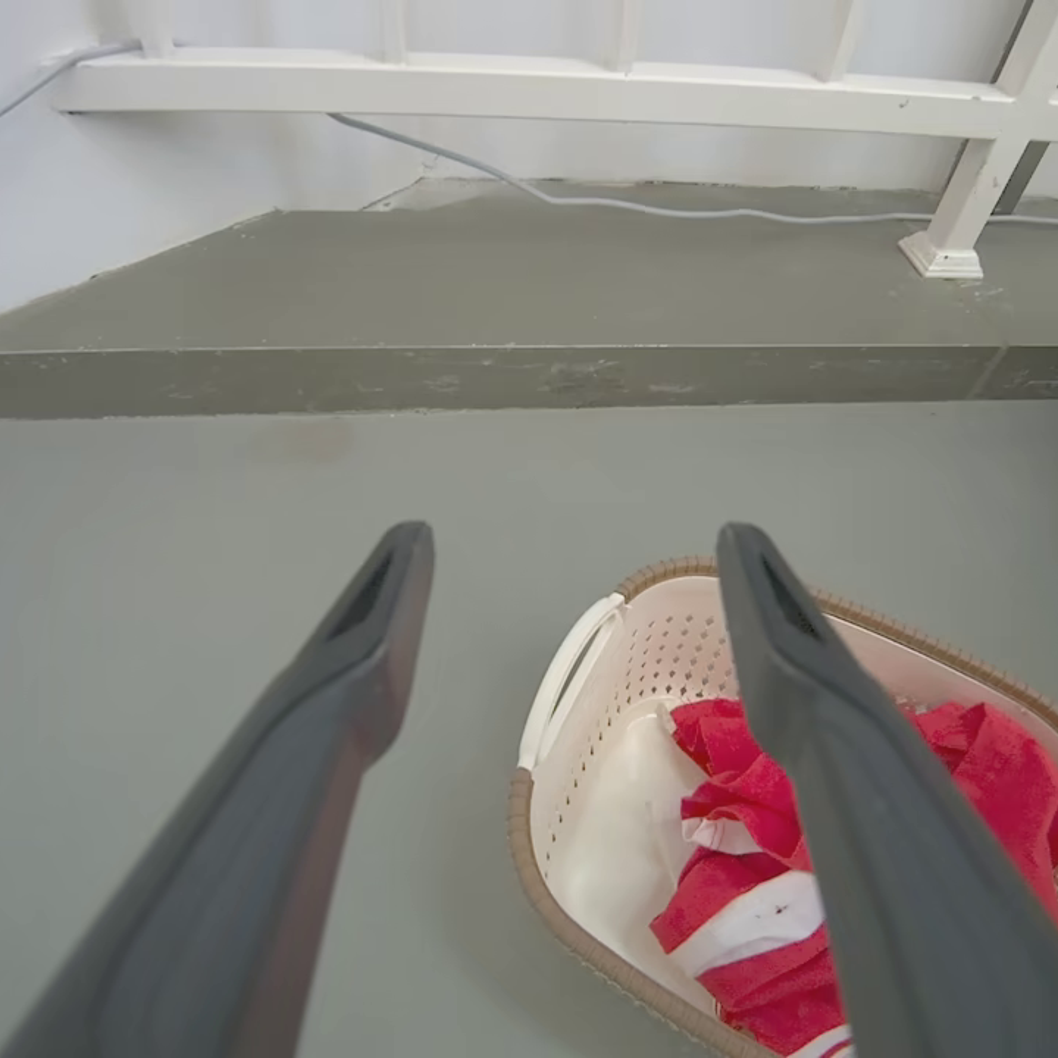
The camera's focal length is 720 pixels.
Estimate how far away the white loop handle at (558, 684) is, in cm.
38.3
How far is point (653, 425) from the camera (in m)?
0.704
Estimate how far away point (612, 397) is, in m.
0.704
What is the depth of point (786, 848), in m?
0.375
